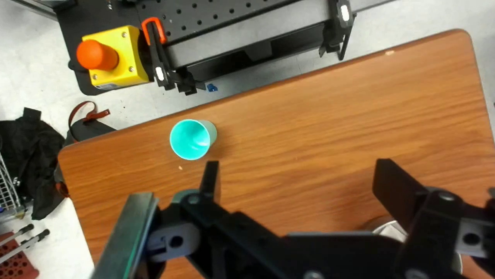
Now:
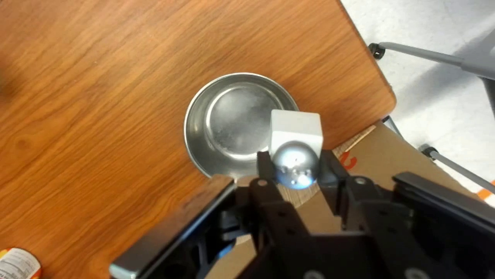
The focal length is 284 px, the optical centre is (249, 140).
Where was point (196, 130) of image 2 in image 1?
hidden
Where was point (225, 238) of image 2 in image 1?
on the gripper
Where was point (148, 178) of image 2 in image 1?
hidden
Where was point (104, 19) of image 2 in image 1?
[318, 135]
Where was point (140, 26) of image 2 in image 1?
[342, 150]
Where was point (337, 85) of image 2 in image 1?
hidden
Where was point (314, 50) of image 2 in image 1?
hidden
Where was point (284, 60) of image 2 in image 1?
hidden
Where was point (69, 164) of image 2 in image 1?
hidden
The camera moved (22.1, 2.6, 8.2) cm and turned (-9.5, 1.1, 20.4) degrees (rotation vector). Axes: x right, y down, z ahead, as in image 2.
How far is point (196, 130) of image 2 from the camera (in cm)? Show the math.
Same point in image 1: hidden, so can't triangulate
Depth ≈ 29.2 cm
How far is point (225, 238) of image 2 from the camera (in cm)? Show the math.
Same point in image 1: it moves with the camera, so can't triangulate
Depth ≈ 12.0 cm
